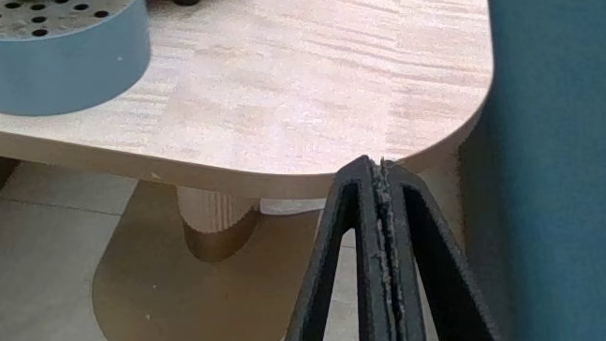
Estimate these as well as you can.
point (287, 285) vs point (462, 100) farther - point (287, 285)
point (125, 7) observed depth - 34 centimeters
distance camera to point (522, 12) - 107 centimeters
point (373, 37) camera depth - 42 centimeters
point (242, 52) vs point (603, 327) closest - point (242, 52)
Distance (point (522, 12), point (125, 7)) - 89 centimeters
